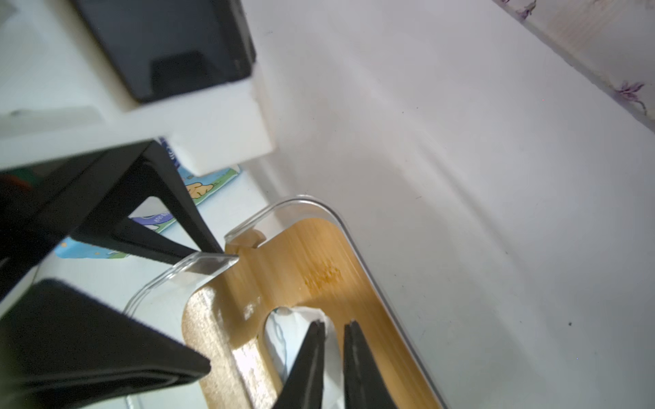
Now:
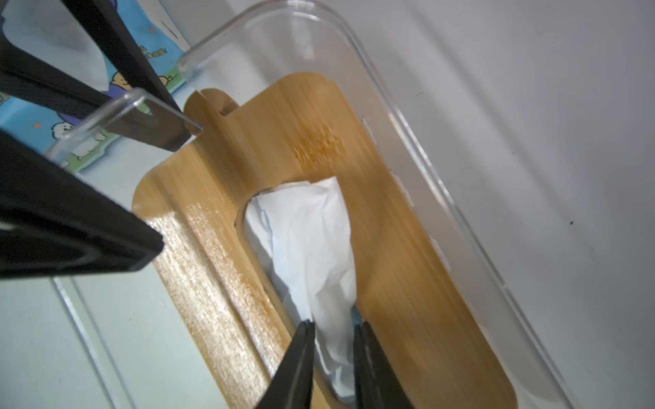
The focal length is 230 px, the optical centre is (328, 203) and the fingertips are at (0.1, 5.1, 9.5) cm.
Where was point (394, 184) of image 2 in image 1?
[380, 305]
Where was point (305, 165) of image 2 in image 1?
[312, 290]
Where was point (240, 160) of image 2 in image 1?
[263, 283]
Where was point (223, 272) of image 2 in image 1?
[249, 379]
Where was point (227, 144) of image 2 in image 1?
[254, 270]
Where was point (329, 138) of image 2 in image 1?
[331, 270]
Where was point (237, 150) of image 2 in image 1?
[264, 274]
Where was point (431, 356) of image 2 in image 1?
out of view
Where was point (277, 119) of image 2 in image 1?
[292, 253]
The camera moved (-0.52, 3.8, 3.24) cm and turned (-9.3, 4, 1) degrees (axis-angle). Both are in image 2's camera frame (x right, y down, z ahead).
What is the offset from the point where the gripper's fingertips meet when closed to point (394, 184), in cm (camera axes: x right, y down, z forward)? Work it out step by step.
Match in image 1: (380, 305)
Lens distortion: small, but non-square pixels can throw off triangulation
Estimated depth ~ 10.1 cm
Right of the camera = (x - centre x) * depth / focal length = (394 - 328) * 10.1 / 230 = 2.9 cm
Down from the camera = (y - centre y) * depth / focal length = (184 - 203) * 10.1 / 230 = -0.8 cm
Offset = (right, down, depth) - fingertips = (2.9, -0.8, 10.1) - (0.1, 5.1, 9.5) = (2.8, -5.9, 0.6) cm
Between the fingers? no
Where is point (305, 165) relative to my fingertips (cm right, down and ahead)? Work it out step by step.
Match in image 1: (312, 290)
Lens distortion: small, but non-square pixels can throw off triangulation
Estimated depth ~ 10.3 cm
Right of the camera = (x - centre x) * depth / focal length = (305 - 328) * 10.3 / 230 = -1.0 cm
Down from the camera = (y - centre y) * depth / focal length = (165 - 203) * 10.3 / 230 = -1.7 cm
Offset = (right, down, depth) - fingertips = (-1.0, -1.7, 10.3) - (0.1, 5.1, 9.5) = (-1.1, -6.8, 0.8) cm
Between the fingers? no
